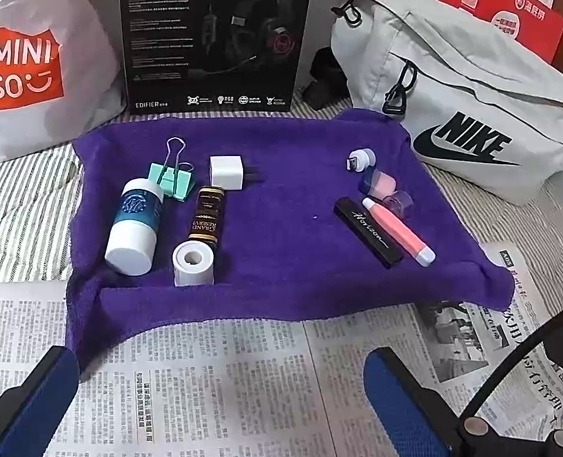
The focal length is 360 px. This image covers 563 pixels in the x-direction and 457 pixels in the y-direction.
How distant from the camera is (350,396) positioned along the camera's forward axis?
8.98 inches

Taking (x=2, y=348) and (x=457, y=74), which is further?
(x=457, y=74)

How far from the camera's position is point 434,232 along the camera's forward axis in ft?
1.113

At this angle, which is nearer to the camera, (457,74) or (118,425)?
(118,425)

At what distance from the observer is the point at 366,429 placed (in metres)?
0.212

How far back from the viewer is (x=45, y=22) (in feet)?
0.727

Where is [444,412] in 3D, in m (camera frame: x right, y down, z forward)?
(0.043, 0.044, 0.075)

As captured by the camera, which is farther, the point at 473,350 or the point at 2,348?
the point at 473,350

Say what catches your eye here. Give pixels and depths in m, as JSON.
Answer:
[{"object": "purple towel", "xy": [285, 227], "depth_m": 0.317}, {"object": "pink tube", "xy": [396, 227], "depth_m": 0.326}]

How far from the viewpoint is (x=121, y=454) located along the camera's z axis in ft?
0.562

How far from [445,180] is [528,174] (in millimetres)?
122

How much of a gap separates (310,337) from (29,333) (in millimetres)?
210

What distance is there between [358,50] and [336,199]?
0.683ft

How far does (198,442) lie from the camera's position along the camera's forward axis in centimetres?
18.9

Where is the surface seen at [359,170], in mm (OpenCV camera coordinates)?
(86, -63, 386)

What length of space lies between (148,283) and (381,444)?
0.673 feet

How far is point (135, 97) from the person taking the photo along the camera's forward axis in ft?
1.292

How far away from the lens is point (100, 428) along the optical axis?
0.179m
